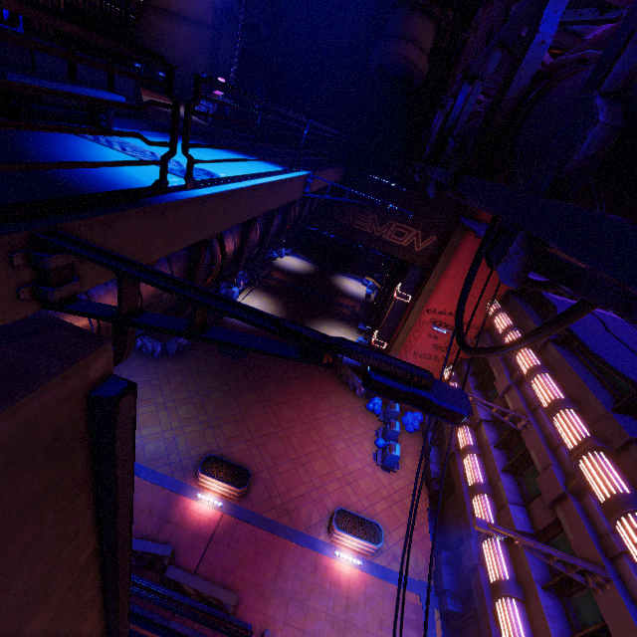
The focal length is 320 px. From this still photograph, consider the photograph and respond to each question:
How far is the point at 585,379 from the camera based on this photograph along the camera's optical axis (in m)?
10.2

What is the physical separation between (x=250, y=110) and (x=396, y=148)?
14.2 meters

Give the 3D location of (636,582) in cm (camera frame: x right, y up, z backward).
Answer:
(705, -586, -706)

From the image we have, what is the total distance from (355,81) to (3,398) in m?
19.8

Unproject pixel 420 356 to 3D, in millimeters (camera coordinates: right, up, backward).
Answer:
(6261, -2352, -19547)

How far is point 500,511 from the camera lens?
11.2 meters

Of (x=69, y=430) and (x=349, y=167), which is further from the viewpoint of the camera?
(x=349, y=167)

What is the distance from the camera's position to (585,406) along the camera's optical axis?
9648 mm

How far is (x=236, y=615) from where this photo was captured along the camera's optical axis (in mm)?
10625

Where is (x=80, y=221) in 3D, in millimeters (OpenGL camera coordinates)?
(-1900, 774, -2539)

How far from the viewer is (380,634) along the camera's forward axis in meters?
11.4

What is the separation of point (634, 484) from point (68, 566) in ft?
36.3

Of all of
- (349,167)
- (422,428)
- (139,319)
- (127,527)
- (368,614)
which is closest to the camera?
(127,527)

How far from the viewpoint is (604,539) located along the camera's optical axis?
7926 mm

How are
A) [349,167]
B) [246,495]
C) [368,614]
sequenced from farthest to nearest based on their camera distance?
[349,167] → [246,495] → [368,614]

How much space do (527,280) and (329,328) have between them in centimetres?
2402

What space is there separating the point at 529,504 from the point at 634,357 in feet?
29.1

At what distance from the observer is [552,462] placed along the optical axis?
10062mm

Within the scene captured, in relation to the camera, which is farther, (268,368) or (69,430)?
(268,368)

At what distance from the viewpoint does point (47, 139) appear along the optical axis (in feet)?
15.0

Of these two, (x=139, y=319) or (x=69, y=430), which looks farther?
(x=139, y=319)

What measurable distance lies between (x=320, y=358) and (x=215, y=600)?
12396 mm

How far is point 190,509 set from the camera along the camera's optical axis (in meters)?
12.8
